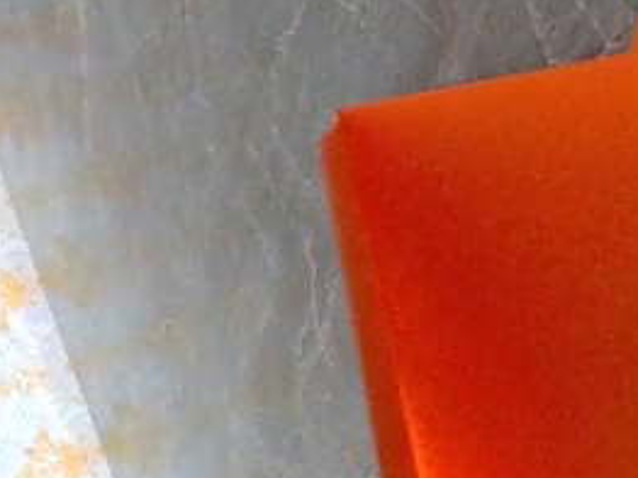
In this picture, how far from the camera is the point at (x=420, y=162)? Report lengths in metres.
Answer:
about 0.108 metres
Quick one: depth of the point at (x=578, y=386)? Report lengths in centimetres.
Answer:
about 10.4 centimetres
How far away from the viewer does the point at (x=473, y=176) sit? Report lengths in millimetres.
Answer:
about 104 millimetres
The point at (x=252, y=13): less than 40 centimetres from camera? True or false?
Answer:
true
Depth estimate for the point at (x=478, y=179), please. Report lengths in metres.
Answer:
about 0.104 metres
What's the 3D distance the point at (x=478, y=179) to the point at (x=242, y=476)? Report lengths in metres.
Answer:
about 0.229 metres
